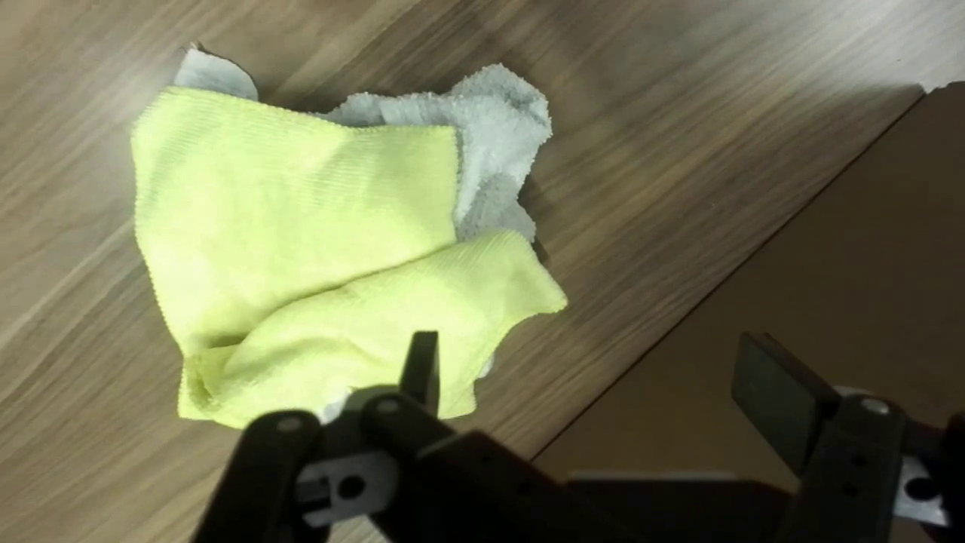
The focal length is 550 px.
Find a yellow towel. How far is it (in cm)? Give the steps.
Pixel: (310, 265)
Edges: (145, 260), (526, 242)
Apparent span = √((526 − 145)² + (260 − 242)²) = 381 px
Real span ≈ 17.8 cm
Distance from the camera = focal length × real span / apparent span = 550 × 17.8 / 381 = 25.7 cm
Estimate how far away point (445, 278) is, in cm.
23.4
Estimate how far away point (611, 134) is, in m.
0.314
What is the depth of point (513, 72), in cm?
29.6
